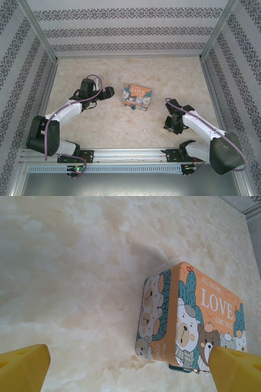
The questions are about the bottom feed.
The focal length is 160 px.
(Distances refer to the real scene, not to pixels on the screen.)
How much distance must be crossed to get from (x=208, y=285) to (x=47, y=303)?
21.4cm

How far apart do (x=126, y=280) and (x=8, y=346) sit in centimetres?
15.9

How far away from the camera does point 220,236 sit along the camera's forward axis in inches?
18.22

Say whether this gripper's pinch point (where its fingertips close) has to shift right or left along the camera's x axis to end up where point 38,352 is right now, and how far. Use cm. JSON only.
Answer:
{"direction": "left", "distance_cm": 4.8}

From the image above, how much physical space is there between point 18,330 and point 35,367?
3.76 inches

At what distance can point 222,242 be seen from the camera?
1.517 ft

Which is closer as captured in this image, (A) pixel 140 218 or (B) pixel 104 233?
(B) pixel 104 233

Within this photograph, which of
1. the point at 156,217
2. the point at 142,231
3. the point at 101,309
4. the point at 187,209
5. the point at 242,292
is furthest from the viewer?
the point at 242,292

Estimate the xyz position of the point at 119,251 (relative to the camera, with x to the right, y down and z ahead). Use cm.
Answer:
(-1.2, -6.6, 24.4)

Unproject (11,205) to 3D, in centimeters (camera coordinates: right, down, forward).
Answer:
(-12.7, -9.8, 17.3)

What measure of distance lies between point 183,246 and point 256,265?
44.4 centimetres

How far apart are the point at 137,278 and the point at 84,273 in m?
0.085

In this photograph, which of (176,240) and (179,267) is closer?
(179,267)

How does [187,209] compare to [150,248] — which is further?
[187,209]

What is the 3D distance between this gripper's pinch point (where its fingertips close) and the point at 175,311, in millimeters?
106

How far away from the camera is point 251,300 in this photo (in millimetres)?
503

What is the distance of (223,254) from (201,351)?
36.8 centimetres

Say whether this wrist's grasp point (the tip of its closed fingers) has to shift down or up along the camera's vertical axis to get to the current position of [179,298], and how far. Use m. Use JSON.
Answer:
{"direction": "up", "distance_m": 0.031}

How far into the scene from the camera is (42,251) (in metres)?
0.182

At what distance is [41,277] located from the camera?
17.6 cm

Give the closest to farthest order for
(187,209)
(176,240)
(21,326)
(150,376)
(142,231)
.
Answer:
(21,326) → (150,376) → (142,231) → (176,240) → (187,209)

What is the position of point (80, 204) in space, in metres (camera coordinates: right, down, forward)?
(-0.066, -0.127, 0.222)

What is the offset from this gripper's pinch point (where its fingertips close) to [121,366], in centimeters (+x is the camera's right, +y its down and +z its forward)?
(-0.9, 5.9, 11.5)

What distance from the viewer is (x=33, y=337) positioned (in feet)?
0.529

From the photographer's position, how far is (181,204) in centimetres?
37.5

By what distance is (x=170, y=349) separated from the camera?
172 mm

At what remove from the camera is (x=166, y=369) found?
251 millimetres
